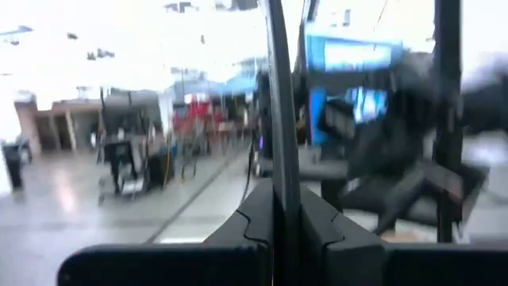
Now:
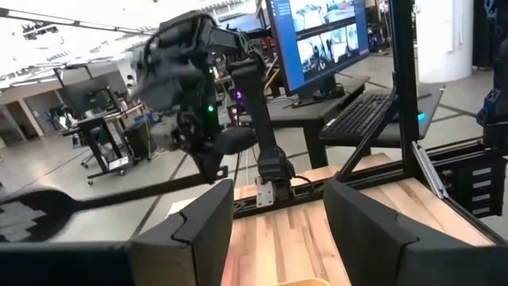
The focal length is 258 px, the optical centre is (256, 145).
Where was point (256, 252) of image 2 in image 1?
out of view
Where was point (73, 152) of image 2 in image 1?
[95, 169]
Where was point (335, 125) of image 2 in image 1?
[359, 188]
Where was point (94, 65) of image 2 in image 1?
[137, 94]
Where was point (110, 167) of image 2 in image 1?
[124, 189]
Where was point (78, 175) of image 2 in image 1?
[92, 191]
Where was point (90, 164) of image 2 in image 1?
[107, 182]
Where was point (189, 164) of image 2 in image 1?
[200, 203]
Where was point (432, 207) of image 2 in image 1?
out of view
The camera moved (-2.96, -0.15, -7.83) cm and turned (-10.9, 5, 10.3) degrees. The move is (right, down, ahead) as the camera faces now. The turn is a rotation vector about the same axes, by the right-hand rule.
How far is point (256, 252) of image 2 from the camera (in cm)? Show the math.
Same point in image 1: out of view, so can't triangulate
Estimated depth ~ 60.6 cm
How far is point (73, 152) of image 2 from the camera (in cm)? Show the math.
Same point in image 1: (95, 169)
Lens distortion: small
With the camera's turn undone = (95, 169) rotated by (10.9, -5, -10.3) degrees = (67, 152)
Shift in x = 67 - 73 = -6 px, too small to triangulate
Estimated depth ~ 499.7 cm
